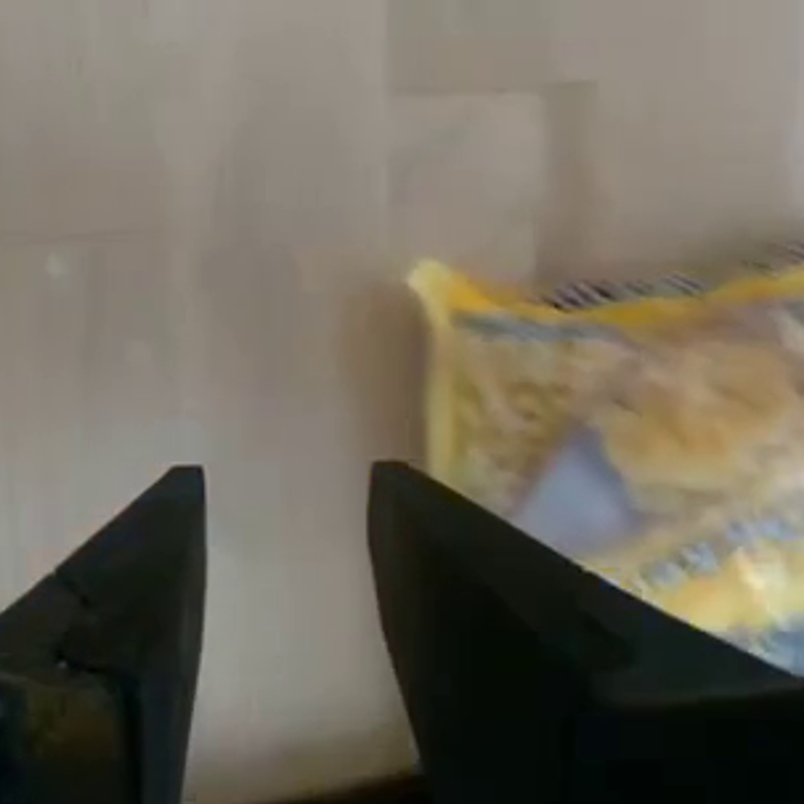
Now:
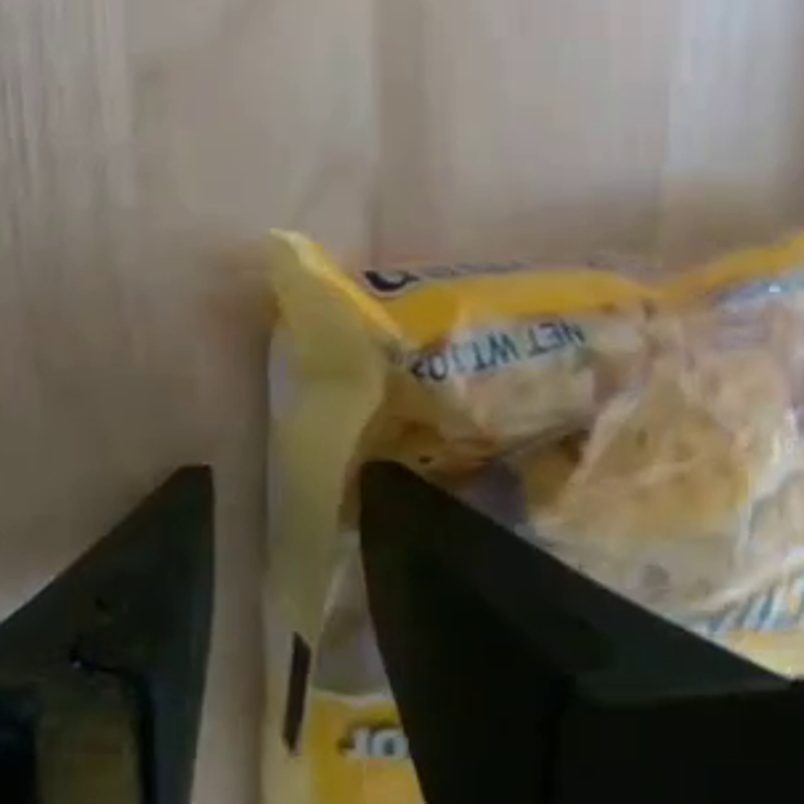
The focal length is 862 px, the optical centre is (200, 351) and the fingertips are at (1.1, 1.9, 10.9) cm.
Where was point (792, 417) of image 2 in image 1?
[793, 390]
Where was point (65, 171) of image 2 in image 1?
[349, 226]
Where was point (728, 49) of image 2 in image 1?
out of view
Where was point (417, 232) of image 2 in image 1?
[573, 256]
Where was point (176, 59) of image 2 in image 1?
[415, 159]
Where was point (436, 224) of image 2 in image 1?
[588, 250]
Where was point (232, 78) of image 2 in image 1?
[449, 168]
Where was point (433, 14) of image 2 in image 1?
[585, 116]
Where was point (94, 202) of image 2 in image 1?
[364, 246]
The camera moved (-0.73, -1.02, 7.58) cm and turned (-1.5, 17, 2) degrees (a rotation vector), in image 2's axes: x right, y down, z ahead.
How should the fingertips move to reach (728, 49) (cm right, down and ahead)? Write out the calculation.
Match in image 1: out of view, so can't triangulate
Depth by eye ≈ 13.8 cm
Right of the camera ≈ 8.6 cm
Down from the camera ≈ -4.9 cm
Offset = (right, down, depth) − fingertips = (8.6, -4.9, 13.8) − (1.1, 1.9, 10.9) = (7.5, -6.8, 2.9) cm
Is that point where the fingertips would close? no
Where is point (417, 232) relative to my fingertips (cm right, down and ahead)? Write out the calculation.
Match in image 1: (573, 256)
Lens distortion: small
Without the rotation = (573, 256) rotated by (1.5, -17, -2) degrees = (294, 233)
Shift in x = 294 − 417 = -123 px
Pixels from centre = 294 − 200 = 94 px
Depth = (focal length × move right − pixels from centre × move ahead) ÷ shift = (862 × (-0.73) − 94 × 7.58) ÷ (-123) = (-629.26 − 712.52) ÷ (-123) = -1341.78 ÷ (-123) = 10.9 cm
Right of the camera = (x − centre x) × depth ÷ focal length = (417 − 200) × 10.9 ÷ 862 = 2.7 cm
Down from the camera = (y − centre y) × depth ÷ focal length = (232 − 351) × 10.9 ÷ 862 = -1.5 cm
Offset = (right, down, depth) − fingertips = (2.7, -1.5, 10.9) − (1.1, 1.9, 10.9) = (1.6, -3.4, 0.0) cm
Is that point where the fingertips would close? no
